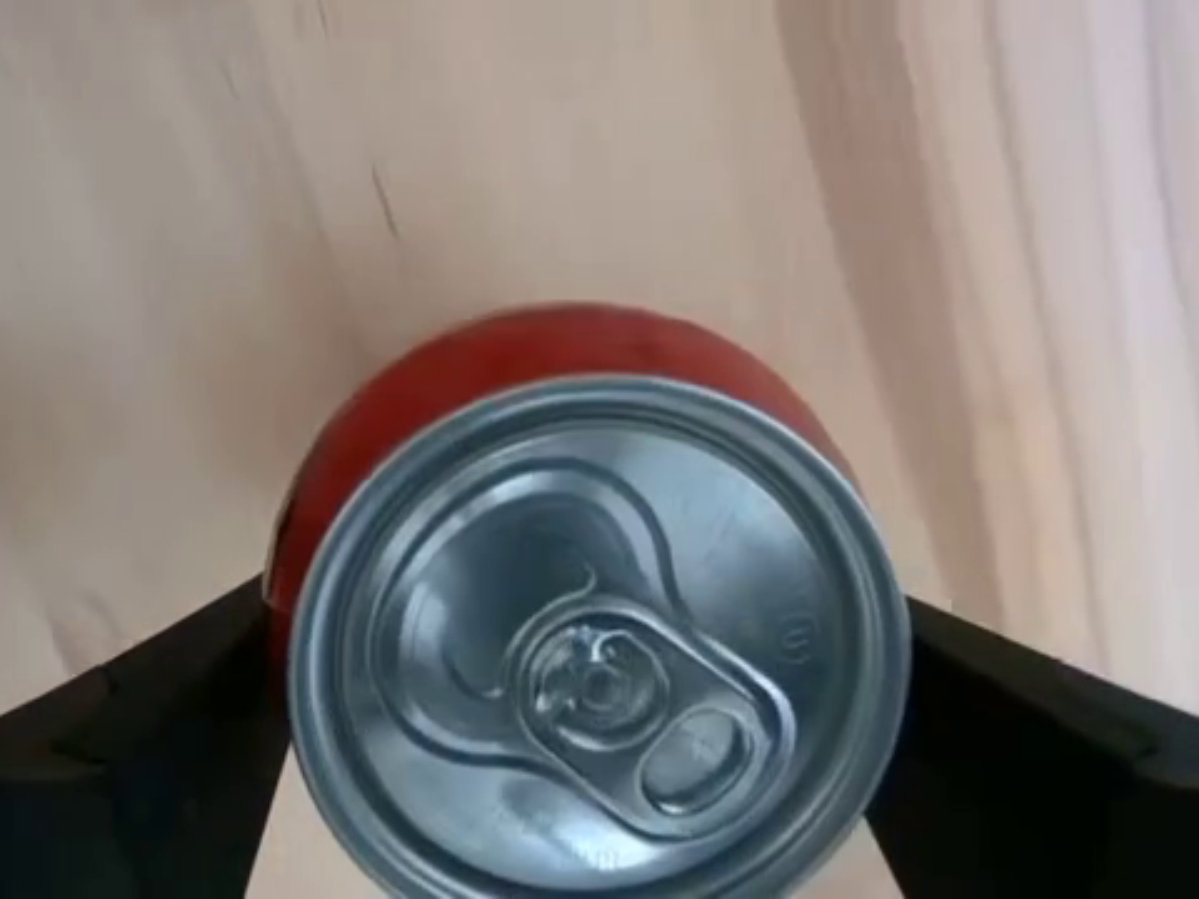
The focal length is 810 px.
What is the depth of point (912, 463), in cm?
20.4
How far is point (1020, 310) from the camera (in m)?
0.20
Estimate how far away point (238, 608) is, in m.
0.09
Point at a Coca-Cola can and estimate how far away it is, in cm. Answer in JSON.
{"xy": [583, 595], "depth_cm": 7.1}
